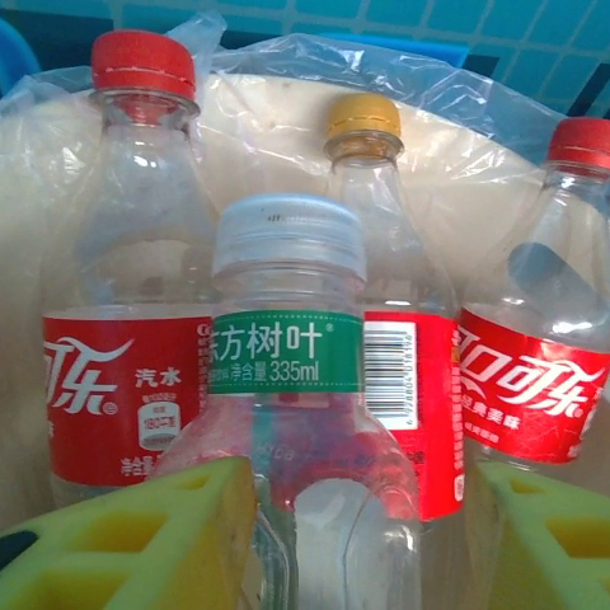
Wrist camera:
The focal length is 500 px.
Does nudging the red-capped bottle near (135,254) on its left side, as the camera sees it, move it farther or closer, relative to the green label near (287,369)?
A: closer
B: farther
A
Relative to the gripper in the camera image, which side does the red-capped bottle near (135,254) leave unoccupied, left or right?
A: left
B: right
B
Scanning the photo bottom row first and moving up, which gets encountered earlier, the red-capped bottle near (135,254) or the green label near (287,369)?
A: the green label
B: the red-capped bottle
A
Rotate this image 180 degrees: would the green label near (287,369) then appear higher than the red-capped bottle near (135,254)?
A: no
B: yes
B
